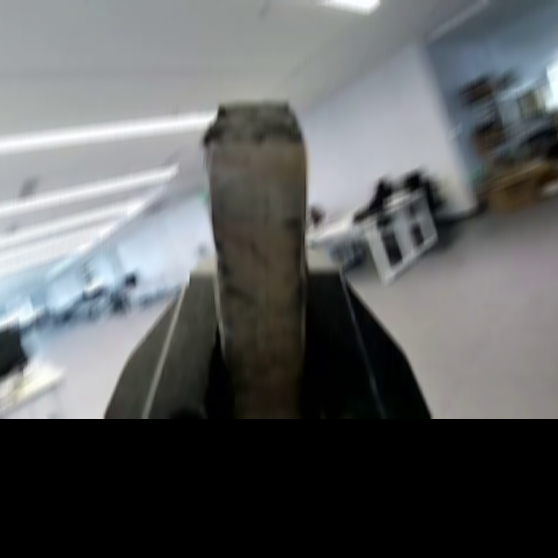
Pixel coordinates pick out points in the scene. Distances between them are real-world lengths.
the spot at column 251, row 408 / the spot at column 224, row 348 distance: 12 mm.
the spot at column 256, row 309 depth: 60 mm.
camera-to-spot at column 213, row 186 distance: 58 mm.
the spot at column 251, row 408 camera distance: 61 mm.
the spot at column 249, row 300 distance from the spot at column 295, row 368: 15 mm.
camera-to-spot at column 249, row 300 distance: 60 mm.
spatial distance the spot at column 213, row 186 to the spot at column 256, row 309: 22 mm.
